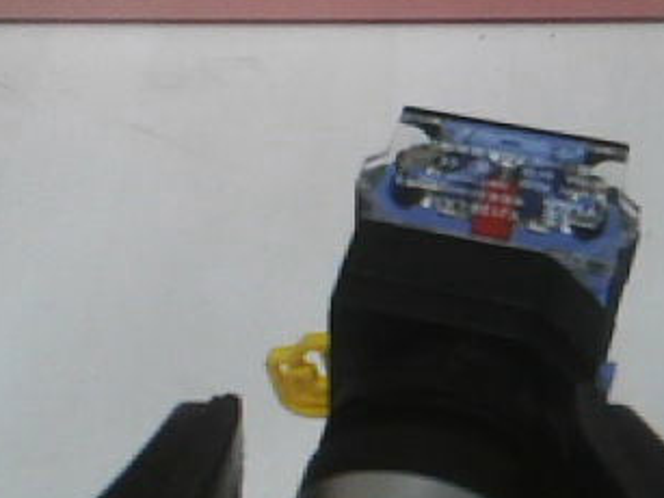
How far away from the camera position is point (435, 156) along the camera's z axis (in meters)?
0.14

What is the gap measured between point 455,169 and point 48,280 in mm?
147

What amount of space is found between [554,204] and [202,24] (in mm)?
187

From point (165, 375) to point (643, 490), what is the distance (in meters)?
0.15

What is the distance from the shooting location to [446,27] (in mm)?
281

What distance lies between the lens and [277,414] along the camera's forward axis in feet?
0.74

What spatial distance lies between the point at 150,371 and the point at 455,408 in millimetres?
137

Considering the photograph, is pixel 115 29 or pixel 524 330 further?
pixel 115 29

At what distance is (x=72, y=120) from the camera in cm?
28.4

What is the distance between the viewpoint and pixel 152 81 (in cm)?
28.7

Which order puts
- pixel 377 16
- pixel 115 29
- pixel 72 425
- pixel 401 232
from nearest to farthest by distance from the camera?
1. pixel 401 232
2. pixel 72 425
3. pixel 377 16
4. pixel 115 29

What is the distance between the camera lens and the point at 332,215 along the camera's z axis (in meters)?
0.25

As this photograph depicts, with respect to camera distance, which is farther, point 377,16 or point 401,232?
point 377,16

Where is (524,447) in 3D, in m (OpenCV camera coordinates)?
(0.020, 0.020, 0.108)

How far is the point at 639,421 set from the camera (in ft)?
0.37

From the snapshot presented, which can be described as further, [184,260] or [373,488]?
[184,260]

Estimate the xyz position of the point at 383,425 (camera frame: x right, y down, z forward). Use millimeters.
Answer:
(5, 18, 109)

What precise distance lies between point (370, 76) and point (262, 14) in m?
0.04

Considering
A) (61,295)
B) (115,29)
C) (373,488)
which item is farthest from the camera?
(115,29)

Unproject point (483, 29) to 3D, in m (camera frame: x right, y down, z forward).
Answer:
(0.040, -0.058, 0.279)

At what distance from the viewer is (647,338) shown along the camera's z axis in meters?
0.22

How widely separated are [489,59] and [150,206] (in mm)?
94

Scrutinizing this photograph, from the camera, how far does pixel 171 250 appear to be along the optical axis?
0.833 feet
